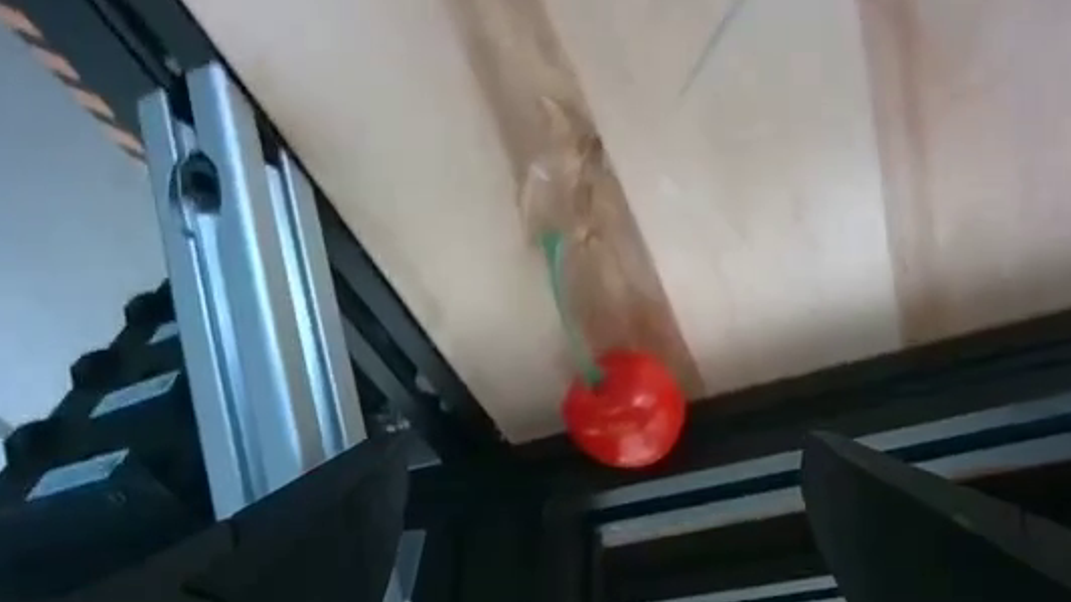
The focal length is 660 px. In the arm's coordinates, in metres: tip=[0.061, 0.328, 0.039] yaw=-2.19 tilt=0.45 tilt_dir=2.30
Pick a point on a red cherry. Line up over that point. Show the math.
Red cherry: pixel (623, 409)
Going straight down, the gripper lands at: (633, 294)
Offset right in the picture ≈ 0.000 m
Offset up in the picture ≈ -0.024 m
Picture right, in the arm's axes = (cos(yaw), sin(yaw)) = (cos(-2.19), sin(-2.19)) = (-0.580, -0.814)
Picture up, in the arm's axes = (-sin(yaw), cos(yaw)) = (0.814, -0.580)
Move = offset right × picture right + offset up × picture up = 0.000 × (-0.580, -0.814) + (-0.024) × (0.814, -0.580) = (-0.020, 0.014) m
Target = tip + move = (0.061, 0.328) + (-0.020, 0.014) = (0.041, 0.342) m
Length of the move = √((-0.020)² + 0.014²) = 0.024 m
Lined up to begin with (within 0.02 m)? 0.024 ≥ 0.02, so no
